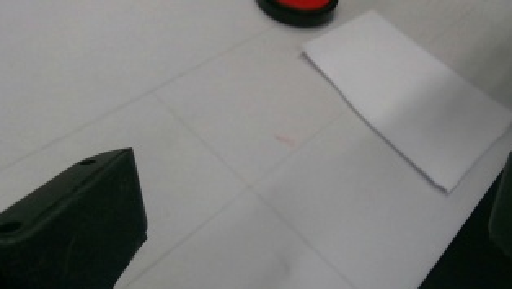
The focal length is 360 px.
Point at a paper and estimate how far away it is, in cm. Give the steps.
Location: (441, 121)
Edges: (339, 26), (480, 155)
Size in the image = √((480 − 339)² + (155 − 26)²) = 191 px
Physical size ≈ 15.0 cm
Depth = focal length × physical size / size in the image = 360 × 15.0 / 191 = 28.3 cm
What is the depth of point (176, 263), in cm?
17.8
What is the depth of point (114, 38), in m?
0.24
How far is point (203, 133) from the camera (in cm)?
21.8
